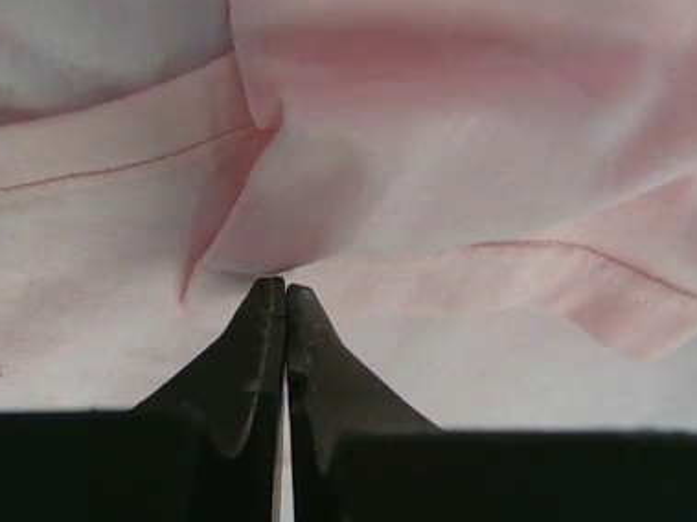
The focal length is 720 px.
Should the jaws be shifted right to match up with the pink cloth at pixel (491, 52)?
Answer: Yes
